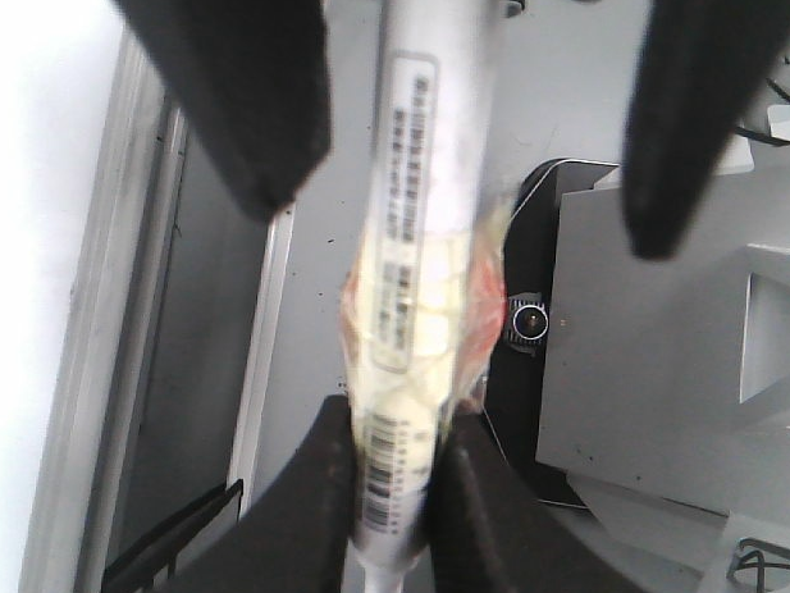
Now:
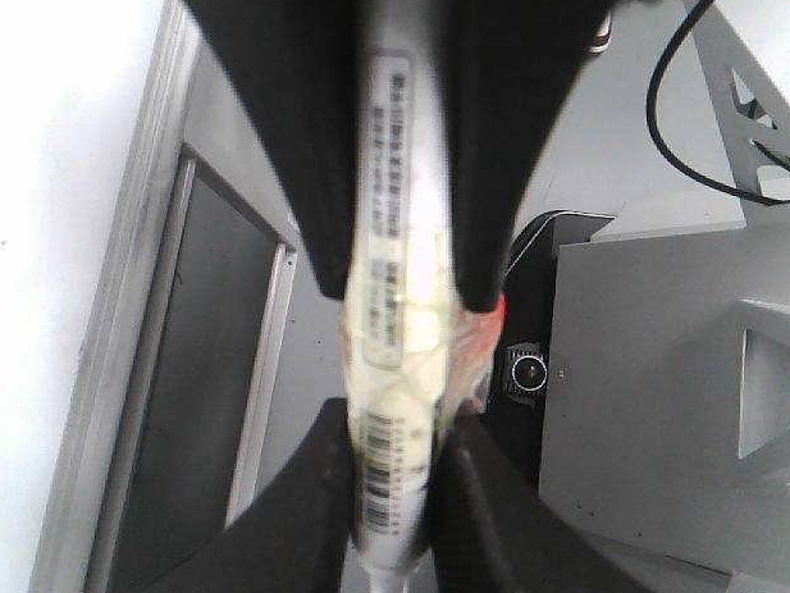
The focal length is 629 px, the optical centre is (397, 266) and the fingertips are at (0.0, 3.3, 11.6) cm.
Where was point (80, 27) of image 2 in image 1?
out of view
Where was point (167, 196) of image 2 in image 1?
[154, 135]
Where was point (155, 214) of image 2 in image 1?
[142, 153]
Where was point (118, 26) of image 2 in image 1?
out of view
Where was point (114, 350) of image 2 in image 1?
[106, 293]
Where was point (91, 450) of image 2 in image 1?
[86, 394]
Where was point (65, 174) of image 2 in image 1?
[45, 111]
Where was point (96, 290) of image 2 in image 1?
[84, 230]
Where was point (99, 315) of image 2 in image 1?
[88, 257]
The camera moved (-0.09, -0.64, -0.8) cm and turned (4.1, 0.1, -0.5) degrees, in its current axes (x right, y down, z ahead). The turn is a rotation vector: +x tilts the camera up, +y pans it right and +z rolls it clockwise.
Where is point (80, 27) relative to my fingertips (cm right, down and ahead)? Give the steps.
Same point in image 1: out of view, so can't triangulate
Depth by eye ≈ 24.4 cm
Right of the camera ≈ -12.2 cm
Down from the camera ≈ -9.1 cm
From the fingertips = (right, down, depth) − fingertips = (-12.2, -9.1, 24.4) − (0.0, 3.3, 11.6) = (-12.2, -12.4, 12.8) cm
Between the fingers? no
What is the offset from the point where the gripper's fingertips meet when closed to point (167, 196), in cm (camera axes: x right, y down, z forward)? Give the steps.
Same point in image 1: (154, 135)
Lens distortion: small
Corrected for the turn = (154, 135) rotated by (-4.1, -0.1, 0.5) degrees = (157, 179)
Shift in y = 179 − 196 = -17 px
Pixels from centre = 179 − 266 = -87 px
Depth = (focal length × move down − pixels from centre × move ahead) ÷ shift = (629 × (-0.64) − (-87) × (-0.8)) ÷ (-17) = (-402.56 − 69.6) ÷ (-17) = -472.16 ÷ (-17) = 27.8 cm
Right of the camera = (x − centre x) × depth ÷ focal length = (167 − 397) × 27.8 ÷ 629 = -10.2 cm
Down from the camera = (y − centre y) × depth ÷ focal length = (196 − 266) × 27.8 ÷ 629 = -3.1 cm
From the fingertips = (right, down, depth) − fingertips = (-10.2, -3.1, 27.8) − (0.0, 3.3, 11.6) = (-10.2, -6.4, 16.2) cm
Between the fingers? no
